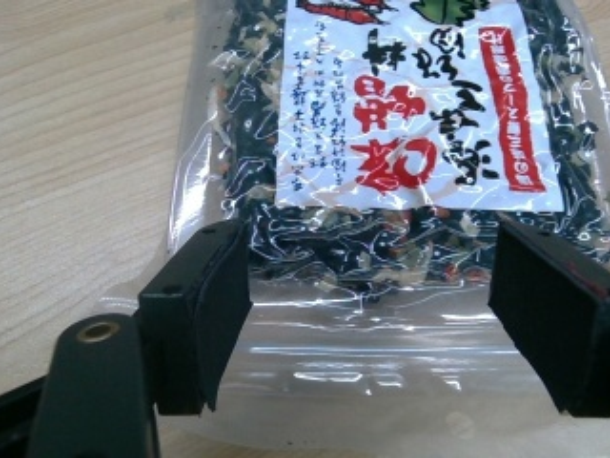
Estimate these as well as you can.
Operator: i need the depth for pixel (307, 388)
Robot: Approximately 0.126 m.
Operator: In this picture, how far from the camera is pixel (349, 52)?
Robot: Approximately 0.161 m.
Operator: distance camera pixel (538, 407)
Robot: Approximately 0.127 m.
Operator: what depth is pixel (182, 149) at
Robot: Approximately 0.158 m.
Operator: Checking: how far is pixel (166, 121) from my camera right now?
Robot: Approximately 0.165 m.
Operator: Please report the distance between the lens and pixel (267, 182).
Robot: Approximately 0.140 m.
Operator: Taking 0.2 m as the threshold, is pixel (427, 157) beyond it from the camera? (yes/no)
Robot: No.
